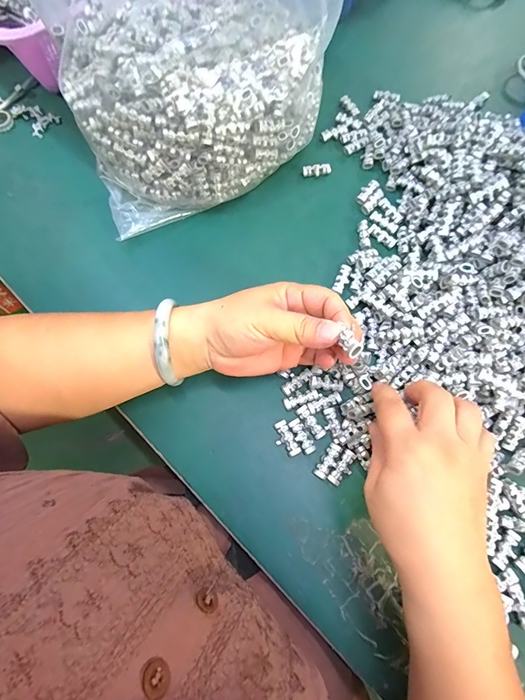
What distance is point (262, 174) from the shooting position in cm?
36.5

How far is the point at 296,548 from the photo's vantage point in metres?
0.284

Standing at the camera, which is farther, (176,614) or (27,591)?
(176,614)

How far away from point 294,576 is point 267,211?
1.097ft

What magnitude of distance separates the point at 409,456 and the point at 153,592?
15.8 centimetres

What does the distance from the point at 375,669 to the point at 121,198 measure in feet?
1.499

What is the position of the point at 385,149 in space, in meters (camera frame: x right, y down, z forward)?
(0.133, -0.216, 0.393)

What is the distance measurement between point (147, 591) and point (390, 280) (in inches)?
11.76

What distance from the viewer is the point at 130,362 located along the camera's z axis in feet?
0.909

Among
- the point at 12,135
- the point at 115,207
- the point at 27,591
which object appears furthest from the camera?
the point at 12,135

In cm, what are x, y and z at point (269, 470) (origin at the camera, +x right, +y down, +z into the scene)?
(0.6, 9.9, 30.1)

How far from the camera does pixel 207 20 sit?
11.76 inches

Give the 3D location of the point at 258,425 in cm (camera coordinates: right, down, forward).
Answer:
(-0.4, 6.4, 31.1)

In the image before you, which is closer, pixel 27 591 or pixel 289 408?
pixel 27 591

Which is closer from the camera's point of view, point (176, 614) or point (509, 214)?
point (176, 614)

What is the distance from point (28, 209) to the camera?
36.3cm

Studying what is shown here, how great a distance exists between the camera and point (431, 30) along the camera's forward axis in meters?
0.472

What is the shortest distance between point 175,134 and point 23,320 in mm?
192

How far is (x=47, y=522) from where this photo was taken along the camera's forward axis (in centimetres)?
17.7

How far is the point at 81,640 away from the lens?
0.150 metres

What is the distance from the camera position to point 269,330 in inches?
9.67

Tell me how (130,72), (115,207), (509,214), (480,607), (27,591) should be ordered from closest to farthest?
(27,591), (480,607), (130,72), (509,214), (115,207)

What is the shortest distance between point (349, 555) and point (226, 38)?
431 millimetres
